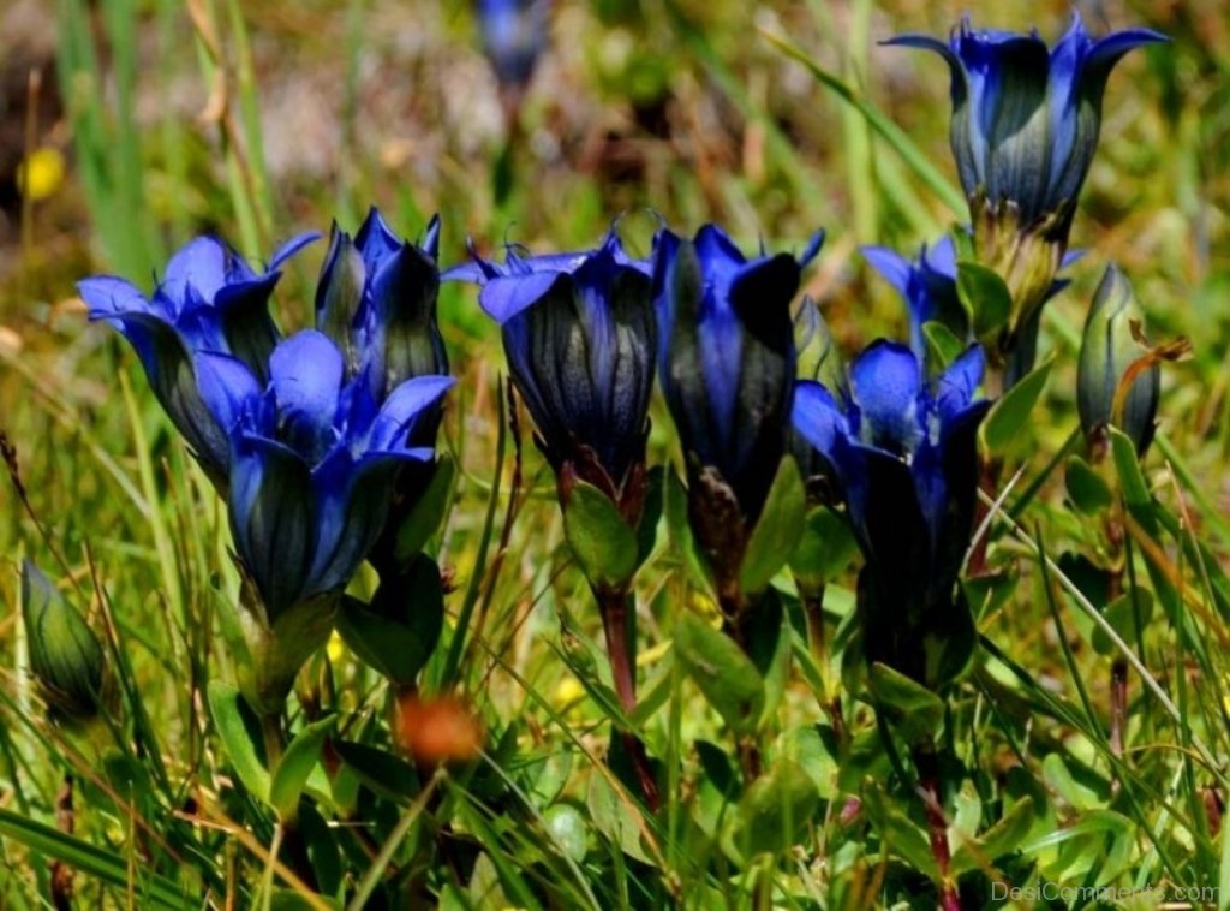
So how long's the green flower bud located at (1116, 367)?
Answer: around 2.4 centimetres
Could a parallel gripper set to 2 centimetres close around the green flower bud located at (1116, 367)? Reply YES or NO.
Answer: YES
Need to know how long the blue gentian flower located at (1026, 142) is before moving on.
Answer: around 3.9 centimetres
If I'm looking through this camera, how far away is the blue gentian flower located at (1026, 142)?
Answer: around 34.5 centimetres
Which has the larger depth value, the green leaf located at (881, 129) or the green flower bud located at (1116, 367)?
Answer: the green leaf
